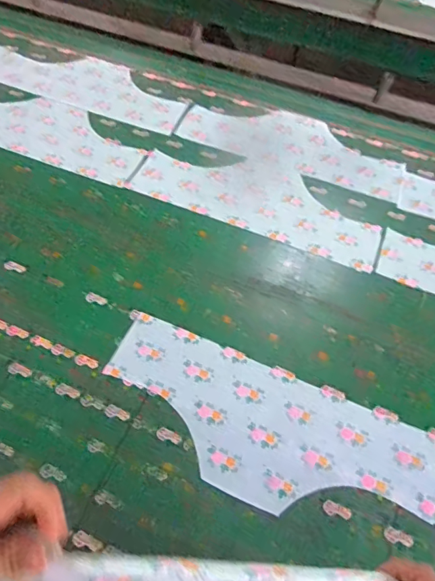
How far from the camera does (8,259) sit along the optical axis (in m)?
0.702

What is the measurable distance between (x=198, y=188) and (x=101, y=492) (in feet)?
1.824

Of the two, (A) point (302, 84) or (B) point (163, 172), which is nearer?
(B) point (163, 172)

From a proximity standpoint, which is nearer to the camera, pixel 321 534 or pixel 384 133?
pixel 321 534

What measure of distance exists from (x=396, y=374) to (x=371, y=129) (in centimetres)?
62.5

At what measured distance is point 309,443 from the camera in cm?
59.8

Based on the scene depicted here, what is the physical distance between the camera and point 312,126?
3.278ft

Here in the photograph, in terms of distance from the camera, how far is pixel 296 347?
0.677 metres

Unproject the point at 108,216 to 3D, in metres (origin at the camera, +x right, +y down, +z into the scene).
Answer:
(-0.195, -0.130, 0.784)

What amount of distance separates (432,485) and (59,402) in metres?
0.499

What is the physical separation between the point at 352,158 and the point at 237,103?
28.3 cm

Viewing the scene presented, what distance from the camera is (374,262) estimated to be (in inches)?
31.23

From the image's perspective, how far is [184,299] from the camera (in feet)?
2.316

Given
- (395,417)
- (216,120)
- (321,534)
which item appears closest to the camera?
(321,534)

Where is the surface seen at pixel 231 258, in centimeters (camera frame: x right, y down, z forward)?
(2.2, -5.3, 76.6)

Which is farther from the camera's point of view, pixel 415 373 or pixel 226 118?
pixel 226 118

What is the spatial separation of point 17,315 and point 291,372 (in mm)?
418

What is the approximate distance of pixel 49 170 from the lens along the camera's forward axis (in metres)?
0.836

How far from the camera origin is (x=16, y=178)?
814mm

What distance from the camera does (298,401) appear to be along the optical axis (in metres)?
0.626

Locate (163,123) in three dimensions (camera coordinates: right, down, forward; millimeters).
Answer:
(-117, -350, 948)

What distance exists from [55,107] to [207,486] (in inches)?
32.68

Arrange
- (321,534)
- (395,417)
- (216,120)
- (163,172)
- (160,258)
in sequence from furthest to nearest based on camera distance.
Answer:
(216,120) → (163,172) → (160,258) → (395,417) → (321,534)
